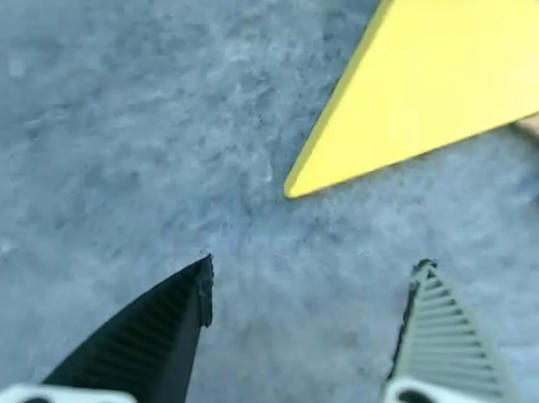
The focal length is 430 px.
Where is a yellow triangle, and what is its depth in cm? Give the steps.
Location: (443, 68)
Edges: (380, 5), (431, 149)
Size in the image = sqrt((431 - 380)^2 + (149 - 5)^2) = 153 px
Real size ≈ 3.8 cm
Distance = focal length * real size / size in the image = 430 * 3.8 / 153 = 10.7 cm
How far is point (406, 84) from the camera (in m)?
0.104
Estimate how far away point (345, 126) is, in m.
0.108
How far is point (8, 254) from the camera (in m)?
0.130
